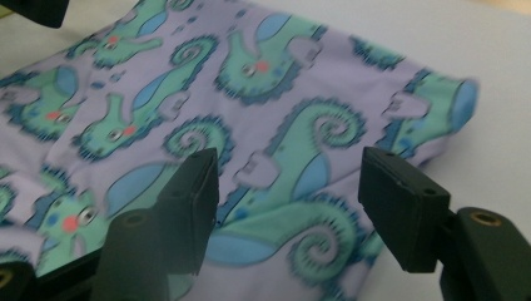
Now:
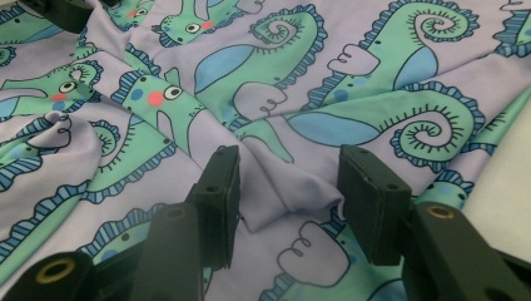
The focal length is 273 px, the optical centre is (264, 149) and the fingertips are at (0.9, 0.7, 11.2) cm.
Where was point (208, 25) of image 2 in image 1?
[130, 131]
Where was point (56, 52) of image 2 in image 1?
out of view
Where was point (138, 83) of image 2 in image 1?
[53, 206]
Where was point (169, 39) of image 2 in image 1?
[89, 152]
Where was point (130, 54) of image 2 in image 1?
[46, 173]
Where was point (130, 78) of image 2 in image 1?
[45, 202]
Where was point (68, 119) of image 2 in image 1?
out of view
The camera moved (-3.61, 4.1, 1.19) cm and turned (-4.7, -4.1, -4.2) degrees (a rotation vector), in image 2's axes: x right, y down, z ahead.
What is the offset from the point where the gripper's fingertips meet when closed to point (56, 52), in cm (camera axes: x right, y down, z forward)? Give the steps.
In image 1: out of view, so can't triangulate
Depth by eye ≈ 17.0 cm
Right of the camera ≈ -13.1 cm
Down from the camera ≈ -6.2 cm
Offset = (right, down, depth) - fingertips = (-13.1, -6.2, 17.0) - (0.9, 0.7, 11.2) = (-14.0, -6.9, 5.8) cm
Between the fingers? no
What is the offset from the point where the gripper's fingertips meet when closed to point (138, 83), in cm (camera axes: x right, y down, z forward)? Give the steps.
In image 1: (53, 206)
Lens distortion: small
Without the rotation = (53, 206) rotated by (4.7, 4.1, 4.2) degrees = (82, 167)
Disparity in y = 167 - 83 = 84 px
Pixels from centre = 167 - 149 = 18 px
Depth = (focal length * move down - pixels from centre * move ahead) / disparity = (273 * 4.1 - 18 * 1.19) / 84 = (1119.3 - 21.42) / 84 = 1097.88 / 84 = 13.1 cm
Right of the camera = (x - centre x) * depth / focal length = (138 - 264) * 13.1 / 273 = -6.0 cm
Down from the camera = (y - centre y) * depth / focal length = (83 - 149) * 13.1 / 273 = -3.2 cm
Offset = (right, down, depth) - fingertips = (-6.0, -3.2, 13.1) - (0.9, 0.7, 11.2) = (-6.9, -3.9, 1.9) cm
Between the fingers? no
